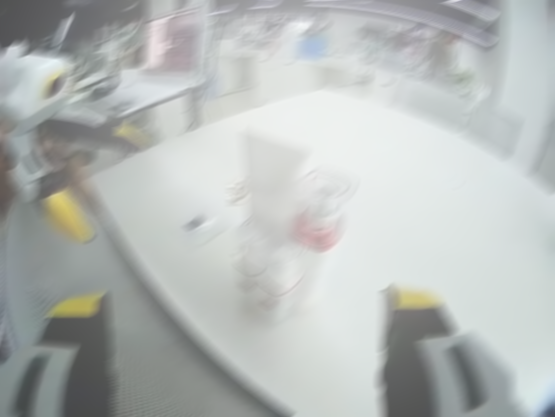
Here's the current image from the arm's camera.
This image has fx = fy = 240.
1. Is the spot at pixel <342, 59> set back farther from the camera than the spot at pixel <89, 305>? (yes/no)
Yes.
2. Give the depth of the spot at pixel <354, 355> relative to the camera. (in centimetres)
21.7
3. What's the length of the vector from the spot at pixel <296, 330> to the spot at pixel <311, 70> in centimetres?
280.6
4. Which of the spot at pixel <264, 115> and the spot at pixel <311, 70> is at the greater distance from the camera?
spot at pixel <311, 70>
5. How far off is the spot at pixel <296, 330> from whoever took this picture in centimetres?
24.0
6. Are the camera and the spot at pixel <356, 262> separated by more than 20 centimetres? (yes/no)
Yes.
